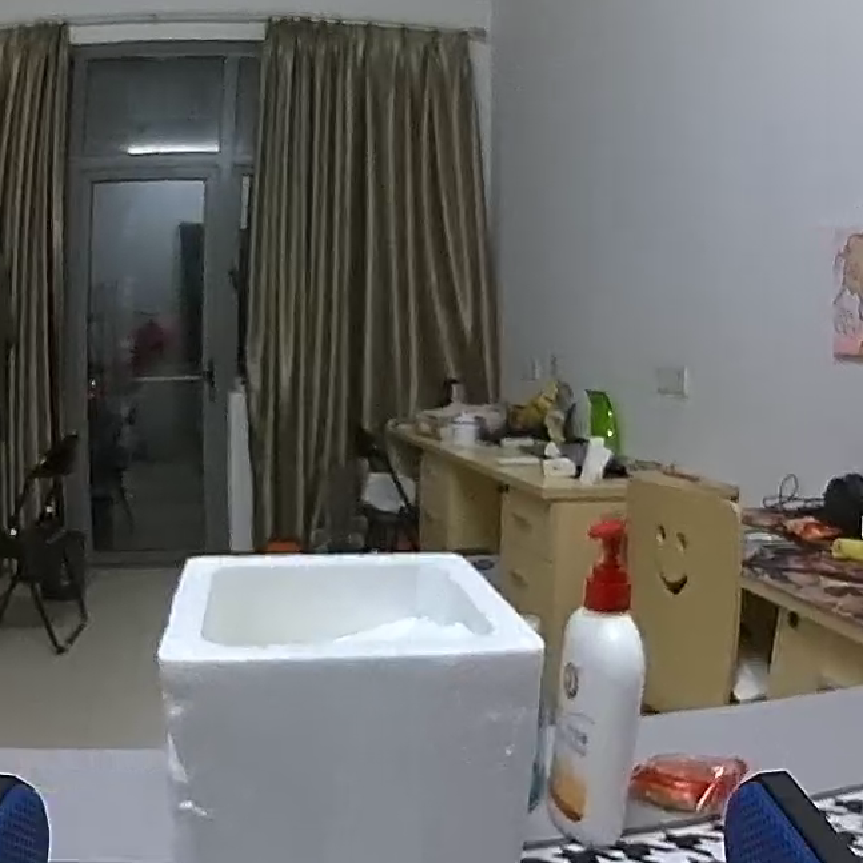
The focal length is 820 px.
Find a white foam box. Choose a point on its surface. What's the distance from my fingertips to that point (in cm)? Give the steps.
Where the fingertips would meet: at (382, 753), depth ≈ 13.1 cm
White foam box: at (351, 708), depth ≈ 35.2 cm
Forward = object depth − fingertip depth = 35.2 − 13.1 = 22.1 cm
Right of the fingertips ≈ -1.4 cm
Down from the fingertips ≈ 3.9 cm
Total distance = √(forward² + right² + down²) = √(22.1² + (-1.4)² + 3.9²) = 22.5 cm
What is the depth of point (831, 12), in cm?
142.1
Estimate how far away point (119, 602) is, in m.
3.413
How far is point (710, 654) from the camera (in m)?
1.239
